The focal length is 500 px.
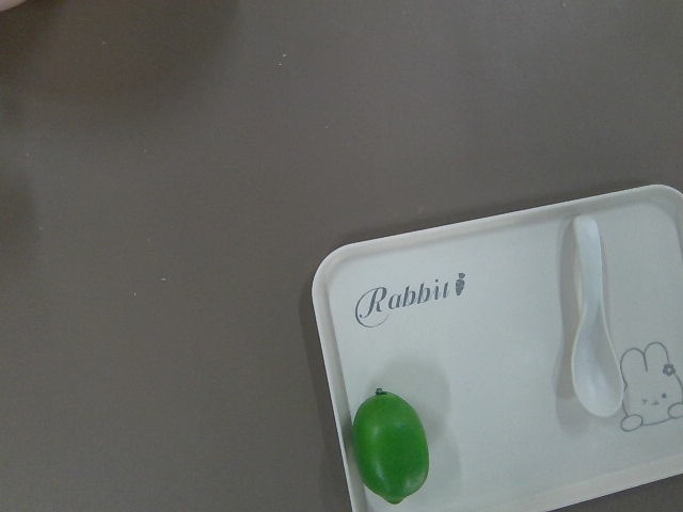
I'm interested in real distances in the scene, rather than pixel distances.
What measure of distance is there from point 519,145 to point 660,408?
0.773ft

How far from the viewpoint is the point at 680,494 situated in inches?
15.50

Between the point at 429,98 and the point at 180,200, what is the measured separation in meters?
0.201

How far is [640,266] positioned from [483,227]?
0.132m

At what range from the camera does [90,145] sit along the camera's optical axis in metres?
0.352

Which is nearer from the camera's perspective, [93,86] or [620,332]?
[93,86]

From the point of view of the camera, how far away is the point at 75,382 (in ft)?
1.138

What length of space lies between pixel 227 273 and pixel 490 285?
19.7cm

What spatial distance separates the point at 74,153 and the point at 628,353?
0.441 m

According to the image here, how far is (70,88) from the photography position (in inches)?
13.85

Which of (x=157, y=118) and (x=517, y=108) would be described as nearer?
(x=157, y=118)

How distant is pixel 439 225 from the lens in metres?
0.377

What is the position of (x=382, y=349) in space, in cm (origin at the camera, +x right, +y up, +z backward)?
(3.0, -6.7, -36.8)

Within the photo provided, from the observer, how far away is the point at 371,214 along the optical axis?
0.372 metres

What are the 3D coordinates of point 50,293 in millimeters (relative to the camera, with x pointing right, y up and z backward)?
(-204, -24, -347)

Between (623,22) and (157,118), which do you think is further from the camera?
(623,22)

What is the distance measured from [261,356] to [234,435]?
0.060 metres

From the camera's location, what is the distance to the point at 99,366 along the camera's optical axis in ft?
1.145

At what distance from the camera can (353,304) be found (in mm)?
367

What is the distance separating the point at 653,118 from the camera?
39.8 cm

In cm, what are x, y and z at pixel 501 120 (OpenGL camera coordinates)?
(12.3, 10.8, -38.5)
